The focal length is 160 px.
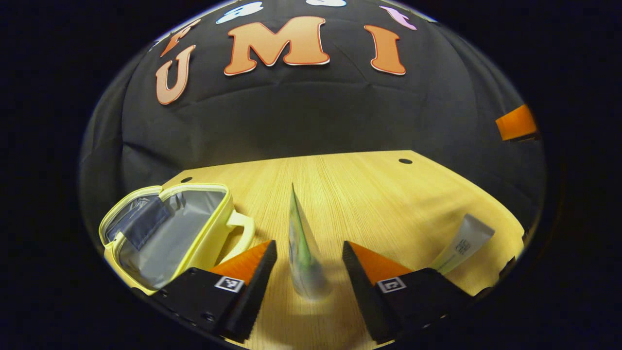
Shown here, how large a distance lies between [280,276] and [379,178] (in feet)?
1.107

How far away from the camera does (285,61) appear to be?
1.254ft

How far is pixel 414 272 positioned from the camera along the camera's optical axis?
2.66 inches

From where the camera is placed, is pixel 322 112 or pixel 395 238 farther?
pixel 322 112

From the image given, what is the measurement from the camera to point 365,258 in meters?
0.107

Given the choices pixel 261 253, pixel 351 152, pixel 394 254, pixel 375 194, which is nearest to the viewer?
pixel 261 253

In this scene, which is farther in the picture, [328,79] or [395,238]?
[328,79]

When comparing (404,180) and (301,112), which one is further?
(301,112)

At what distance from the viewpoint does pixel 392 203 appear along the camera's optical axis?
27.7 centimetres

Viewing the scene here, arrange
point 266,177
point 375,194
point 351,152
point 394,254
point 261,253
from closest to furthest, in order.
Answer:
1. point 261,253
2. point 394,254
3. point 375,194
4. point 266,177
5. point 351,152

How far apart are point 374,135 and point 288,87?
0.394 metres

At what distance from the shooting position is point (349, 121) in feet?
1.767

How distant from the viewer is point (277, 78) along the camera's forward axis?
0.423 meters

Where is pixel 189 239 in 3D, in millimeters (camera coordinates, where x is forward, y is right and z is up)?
(196, -219, -127)

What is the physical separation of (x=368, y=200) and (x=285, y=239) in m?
0.183

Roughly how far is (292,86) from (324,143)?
27.2 cm

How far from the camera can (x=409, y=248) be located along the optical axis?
0.565 feet

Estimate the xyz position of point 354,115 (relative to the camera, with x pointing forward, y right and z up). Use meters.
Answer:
(0.526, 0.167, 0.265)

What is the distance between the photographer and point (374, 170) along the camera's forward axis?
0.419 m

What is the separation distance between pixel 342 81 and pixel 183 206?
65.6 cm

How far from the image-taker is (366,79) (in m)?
0.441

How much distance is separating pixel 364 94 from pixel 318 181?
415mm

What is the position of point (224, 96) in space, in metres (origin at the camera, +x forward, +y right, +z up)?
(0.433, -0.316, 0.342)
